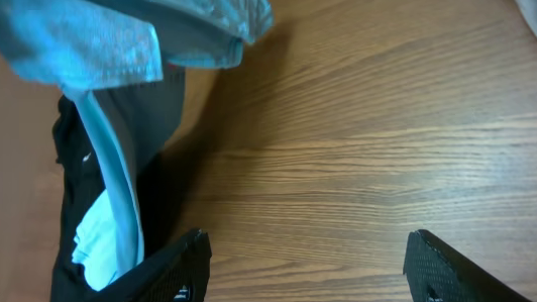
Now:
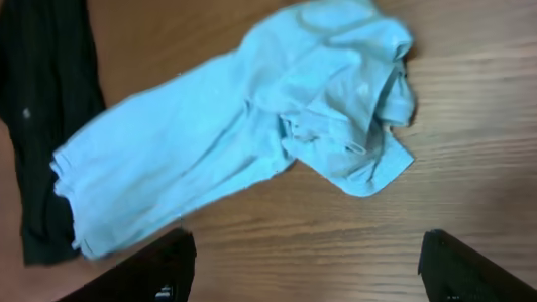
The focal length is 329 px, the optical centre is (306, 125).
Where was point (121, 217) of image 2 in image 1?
hidden
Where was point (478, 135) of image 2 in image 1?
[494, 191]
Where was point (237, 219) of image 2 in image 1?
[271, 264]
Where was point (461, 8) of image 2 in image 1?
[475, 88]
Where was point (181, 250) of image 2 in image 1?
on the gripper
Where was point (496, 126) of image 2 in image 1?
[509, 184]
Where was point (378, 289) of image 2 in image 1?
out of view
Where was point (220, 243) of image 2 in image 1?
[252, 287]
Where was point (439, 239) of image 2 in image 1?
on the gripper
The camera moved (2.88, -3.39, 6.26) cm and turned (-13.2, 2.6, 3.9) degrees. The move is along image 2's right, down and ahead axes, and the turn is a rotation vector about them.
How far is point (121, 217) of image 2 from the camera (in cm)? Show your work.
Same point in image 1: hidden, so can't triangulate
Depth by eye ~ 50.7 cm
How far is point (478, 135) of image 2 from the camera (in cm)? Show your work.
Same point in image 1: (494, 191)
Lens distortion: small
Without the rotation = (494, 191) rotated by (13.2, -2.6, -3.9) degrees = (473, 102)
Shift in y = 102 - 135 = -33 px
Pixels from centre = 102 - 125 = -23 px
Depth = (focal length * move down - pixels from centre * move ahead) / shift = (329 * (-3.39) - (-23) * 6.26) / (-33) = (-1115.31 - (-143.98)) / (-33) = -971.33 / (-33) = 29.4 cm
